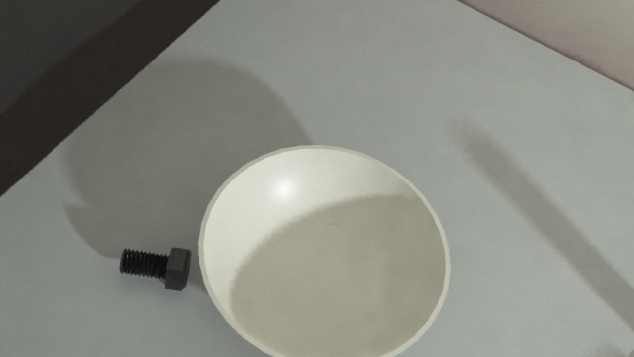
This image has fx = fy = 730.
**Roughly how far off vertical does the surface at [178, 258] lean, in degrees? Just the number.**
90

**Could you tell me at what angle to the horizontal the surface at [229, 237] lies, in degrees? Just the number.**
51

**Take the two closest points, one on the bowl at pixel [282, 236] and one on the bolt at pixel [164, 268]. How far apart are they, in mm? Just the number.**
15

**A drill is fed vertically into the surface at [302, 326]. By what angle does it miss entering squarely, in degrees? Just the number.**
7

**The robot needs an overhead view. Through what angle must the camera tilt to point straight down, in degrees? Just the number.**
35

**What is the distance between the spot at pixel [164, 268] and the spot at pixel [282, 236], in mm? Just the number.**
82

